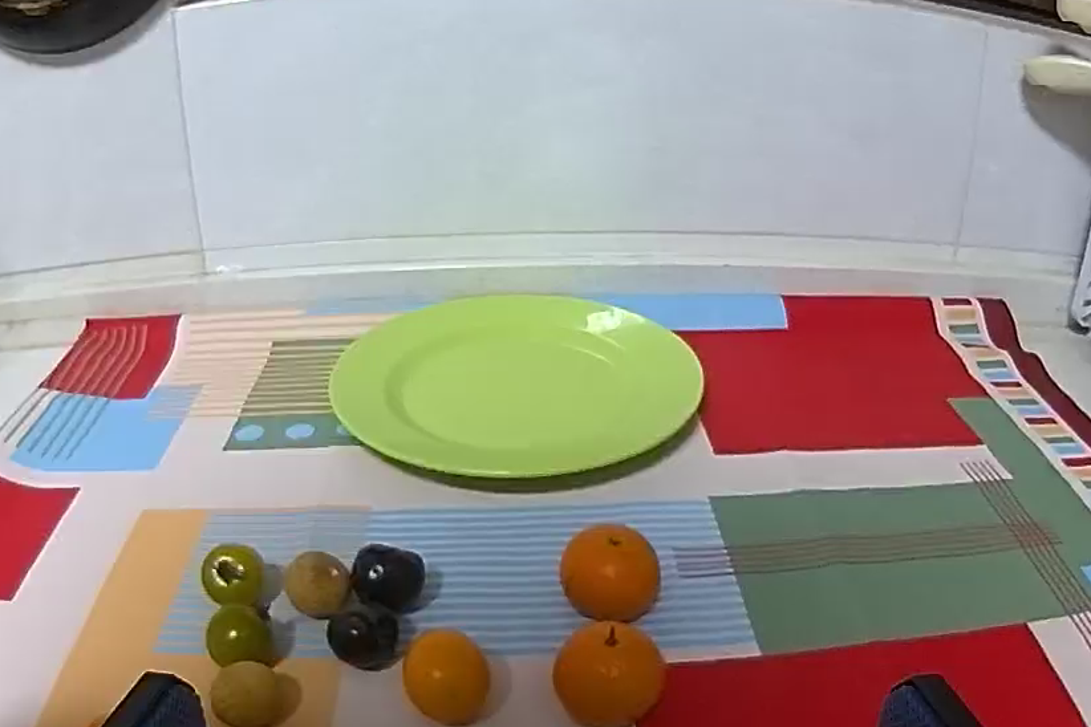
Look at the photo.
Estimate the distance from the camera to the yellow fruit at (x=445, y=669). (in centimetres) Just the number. 28
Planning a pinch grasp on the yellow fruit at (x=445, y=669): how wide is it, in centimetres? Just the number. 3
